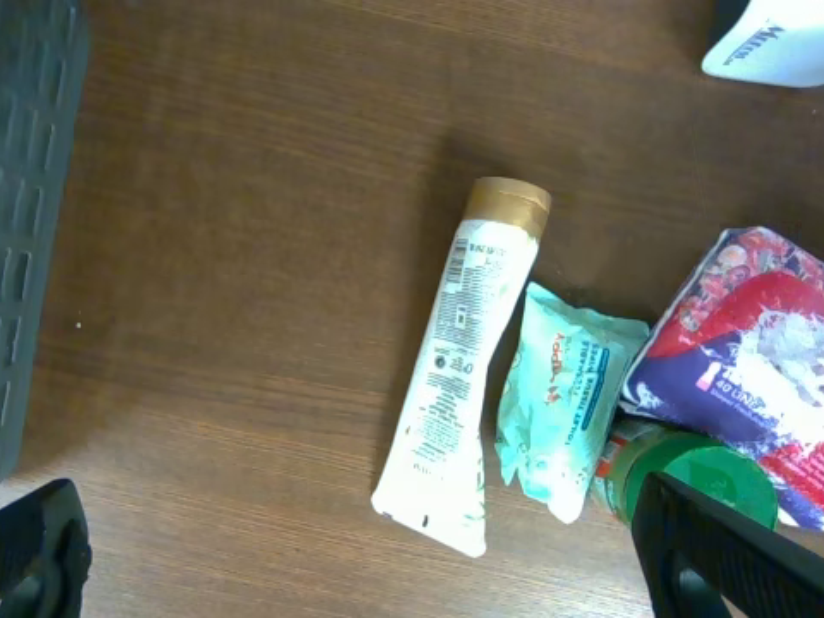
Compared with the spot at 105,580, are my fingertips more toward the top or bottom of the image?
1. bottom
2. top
2. top
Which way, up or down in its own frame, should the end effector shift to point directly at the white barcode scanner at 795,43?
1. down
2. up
2. up
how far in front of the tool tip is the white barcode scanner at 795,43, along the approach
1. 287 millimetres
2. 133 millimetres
1. 287 millimetres
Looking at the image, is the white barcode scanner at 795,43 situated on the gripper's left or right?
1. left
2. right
2. right
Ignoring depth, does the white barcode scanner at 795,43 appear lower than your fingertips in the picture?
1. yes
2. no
2. no
